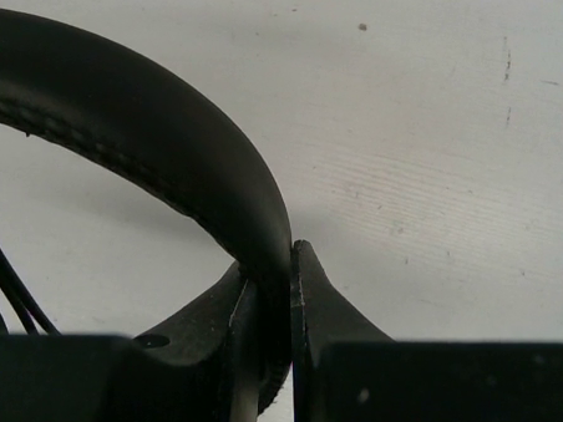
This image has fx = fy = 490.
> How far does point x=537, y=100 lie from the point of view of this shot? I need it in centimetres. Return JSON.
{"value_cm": 34.4}
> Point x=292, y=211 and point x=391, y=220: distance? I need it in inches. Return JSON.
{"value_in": 2.9}
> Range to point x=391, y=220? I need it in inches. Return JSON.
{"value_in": 14.1}
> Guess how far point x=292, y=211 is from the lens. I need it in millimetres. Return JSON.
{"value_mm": 372}
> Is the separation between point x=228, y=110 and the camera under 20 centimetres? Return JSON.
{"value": false}
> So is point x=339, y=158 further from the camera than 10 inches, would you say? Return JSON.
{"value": true}
